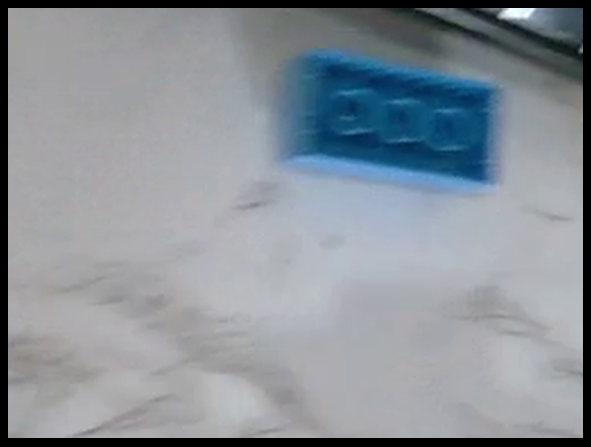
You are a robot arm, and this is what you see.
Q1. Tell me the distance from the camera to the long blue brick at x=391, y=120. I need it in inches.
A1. 10.4

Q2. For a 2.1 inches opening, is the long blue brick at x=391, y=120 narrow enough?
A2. yes

